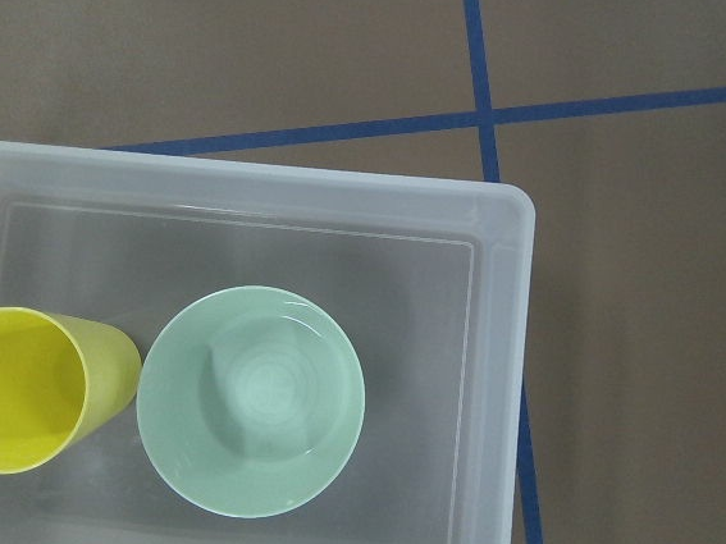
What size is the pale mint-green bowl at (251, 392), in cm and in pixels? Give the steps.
Physical size ≈ 11.8 cm
Edges: (223, 513), (279, 290)
Apparent size = sqrt((279 - 223)^2 + (513 - 290)^2) = 230 px
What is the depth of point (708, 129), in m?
0.373
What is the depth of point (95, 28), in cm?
38.1
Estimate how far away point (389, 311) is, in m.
0.364
